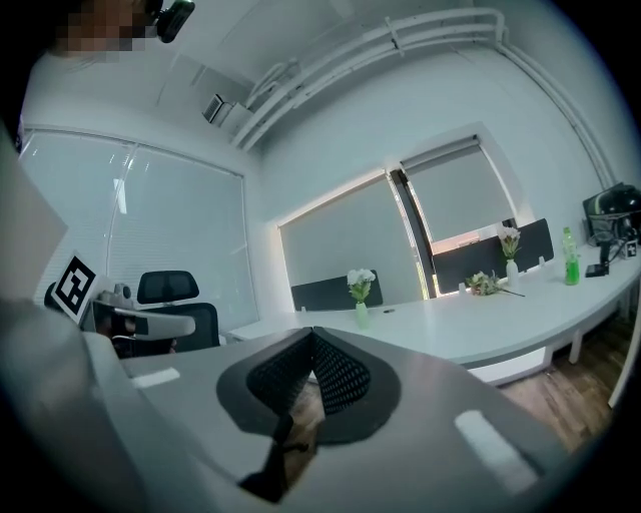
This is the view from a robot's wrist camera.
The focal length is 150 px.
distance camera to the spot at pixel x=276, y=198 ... 1529mm
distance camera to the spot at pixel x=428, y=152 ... 870mm
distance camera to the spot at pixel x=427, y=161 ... 894mm
